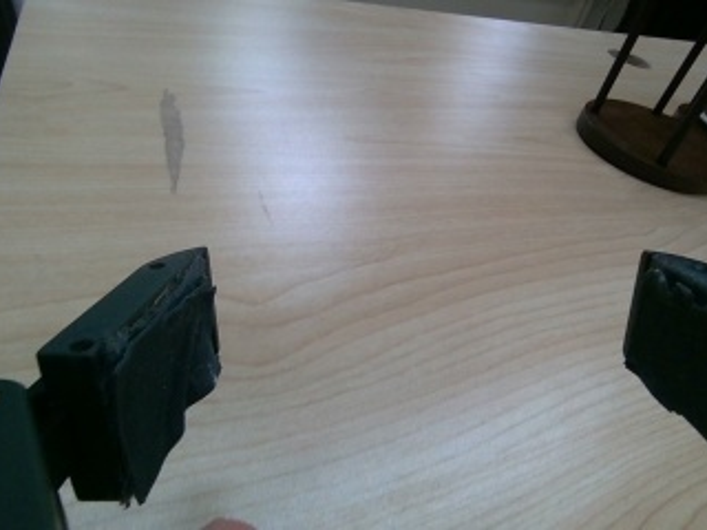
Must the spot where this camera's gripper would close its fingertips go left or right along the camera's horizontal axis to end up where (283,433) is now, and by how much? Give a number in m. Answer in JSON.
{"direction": "left", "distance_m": 0.034}

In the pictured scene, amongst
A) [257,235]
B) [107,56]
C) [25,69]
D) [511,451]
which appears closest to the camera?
[511,451]

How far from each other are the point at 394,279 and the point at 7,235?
140 millimetres

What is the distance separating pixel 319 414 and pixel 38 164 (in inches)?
6.27

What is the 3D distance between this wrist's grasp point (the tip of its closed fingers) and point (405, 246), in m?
0.10

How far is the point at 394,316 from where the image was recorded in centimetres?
17.7

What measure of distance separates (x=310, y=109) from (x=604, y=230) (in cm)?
17.6

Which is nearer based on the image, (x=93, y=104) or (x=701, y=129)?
(x=93, y=104)

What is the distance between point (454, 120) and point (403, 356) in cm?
19.5

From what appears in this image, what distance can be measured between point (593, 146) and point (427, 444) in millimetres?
256

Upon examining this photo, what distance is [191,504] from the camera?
0.395ft

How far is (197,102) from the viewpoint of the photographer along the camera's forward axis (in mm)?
263

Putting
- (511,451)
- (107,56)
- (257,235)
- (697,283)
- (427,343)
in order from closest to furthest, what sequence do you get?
(697,283)
(511,451)
(427,343)
(257,235)
(107,56)

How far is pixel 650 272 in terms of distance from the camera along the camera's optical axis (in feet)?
0.28

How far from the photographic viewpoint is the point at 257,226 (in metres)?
0.20

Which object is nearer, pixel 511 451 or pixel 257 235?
pixel 511 451

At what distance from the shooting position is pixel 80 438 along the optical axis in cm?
6.6

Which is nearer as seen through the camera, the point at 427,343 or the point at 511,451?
the point at 511,451

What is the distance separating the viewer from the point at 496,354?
0.17 m

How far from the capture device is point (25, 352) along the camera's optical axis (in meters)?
0.14

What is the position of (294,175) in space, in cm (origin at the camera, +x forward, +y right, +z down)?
(23.0, -2.8, -4.3)

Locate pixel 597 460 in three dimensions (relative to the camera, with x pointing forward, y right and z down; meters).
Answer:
(0.148, 0.077, 0.062)

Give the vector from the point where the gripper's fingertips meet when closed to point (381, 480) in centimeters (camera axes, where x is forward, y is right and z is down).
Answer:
(1.9, -0.7, 5.2)

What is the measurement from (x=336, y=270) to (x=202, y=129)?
0.11 metres

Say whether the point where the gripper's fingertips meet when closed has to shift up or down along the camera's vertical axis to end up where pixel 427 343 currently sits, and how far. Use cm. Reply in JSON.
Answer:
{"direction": "down", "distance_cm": 2.0}

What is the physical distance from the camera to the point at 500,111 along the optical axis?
13.02 inches

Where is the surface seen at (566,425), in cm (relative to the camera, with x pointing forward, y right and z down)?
(15.5, 7.1, 5.3)
